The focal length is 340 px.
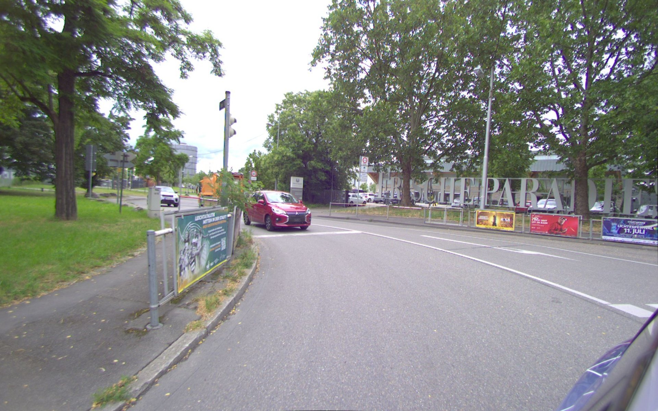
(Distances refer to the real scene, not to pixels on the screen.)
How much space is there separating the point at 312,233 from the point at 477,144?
71.9ft

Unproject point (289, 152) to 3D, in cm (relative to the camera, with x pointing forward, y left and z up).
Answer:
(3466, 354, 485)

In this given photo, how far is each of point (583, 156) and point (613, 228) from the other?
6588 mm

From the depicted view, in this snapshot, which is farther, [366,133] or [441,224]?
[366,133]

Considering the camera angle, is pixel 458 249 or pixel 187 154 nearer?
pixel 458 249

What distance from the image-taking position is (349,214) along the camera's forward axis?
24.8 metres

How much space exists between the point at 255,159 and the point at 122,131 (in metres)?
16.6

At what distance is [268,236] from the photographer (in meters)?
10.8

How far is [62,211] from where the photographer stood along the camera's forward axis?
32.8 feet

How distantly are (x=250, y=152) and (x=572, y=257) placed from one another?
46.0 m

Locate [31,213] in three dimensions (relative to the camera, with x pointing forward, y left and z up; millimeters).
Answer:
(10253, 8827, -361)

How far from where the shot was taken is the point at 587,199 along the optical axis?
61.9 ft

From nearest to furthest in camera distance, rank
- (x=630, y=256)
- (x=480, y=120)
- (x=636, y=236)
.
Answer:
(x=630, y=256) < (x=636, y=236) < (x=480, y=120)

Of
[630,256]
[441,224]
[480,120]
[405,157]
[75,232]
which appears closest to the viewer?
[75,232]

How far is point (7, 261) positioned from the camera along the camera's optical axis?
4890mm

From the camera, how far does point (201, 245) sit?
15.3 feet

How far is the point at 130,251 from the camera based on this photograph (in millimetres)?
6538

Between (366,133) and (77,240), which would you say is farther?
(366,133)

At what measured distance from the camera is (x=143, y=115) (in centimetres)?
1064

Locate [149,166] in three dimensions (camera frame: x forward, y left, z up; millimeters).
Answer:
(56823, 29205, 5560)

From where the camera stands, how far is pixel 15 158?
23.5 m

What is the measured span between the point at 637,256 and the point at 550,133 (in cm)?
1289

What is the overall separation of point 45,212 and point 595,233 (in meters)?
21.1
